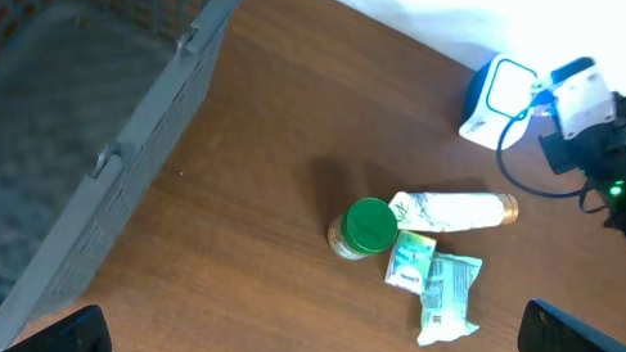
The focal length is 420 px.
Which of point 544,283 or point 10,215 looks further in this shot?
point 544,283

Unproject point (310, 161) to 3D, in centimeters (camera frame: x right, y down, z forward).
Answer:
(-0.3, -2.1, 60.1)

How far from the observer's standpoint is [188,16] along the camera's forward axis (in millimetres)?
519

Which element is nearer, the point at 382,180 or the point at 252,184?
the point at 252,184

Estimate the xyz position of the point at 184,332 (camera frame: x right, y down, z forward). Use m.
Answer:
(-0.151, 0.184, 0.490)

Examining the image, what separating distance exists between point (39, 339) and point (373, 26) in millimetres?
708

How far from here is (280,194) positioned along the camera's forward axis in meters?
0.574

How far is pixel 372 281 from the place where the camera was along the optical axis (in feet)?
1.856

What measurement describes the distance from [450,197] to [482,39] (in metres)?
0.279

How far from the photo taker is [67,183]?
1.639 feet

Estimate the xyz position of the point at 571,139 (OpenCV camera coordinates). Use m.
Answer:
(0.300, -0.043, 0.478)

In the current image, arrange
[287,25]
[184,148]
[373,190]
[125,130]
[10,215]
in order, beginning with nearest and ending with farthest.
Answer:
[125,130], [10,215], [184,148], [373,190], [287,25]

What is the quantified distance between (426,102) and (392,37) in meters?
0.126

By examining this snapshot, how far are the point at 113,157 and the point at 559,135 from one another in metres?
0.471

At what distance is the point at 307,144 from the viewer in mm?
608

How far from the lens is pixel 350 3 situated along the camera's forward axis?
0.706 metres

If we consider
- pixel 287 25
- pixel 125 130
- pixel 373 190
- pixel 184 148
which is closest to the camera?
pixel 125 130

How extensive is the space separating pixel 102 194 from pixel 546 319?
23.9cm

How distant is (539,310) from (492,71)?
0.635m

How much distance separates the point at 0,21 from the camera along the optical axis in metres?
0.506

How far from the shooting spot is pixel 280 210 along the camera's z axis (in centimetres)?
56.7

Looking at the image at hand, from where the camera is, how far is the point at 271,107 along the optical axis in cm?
61.3

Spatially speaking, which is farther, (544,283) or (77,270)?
(544,283)
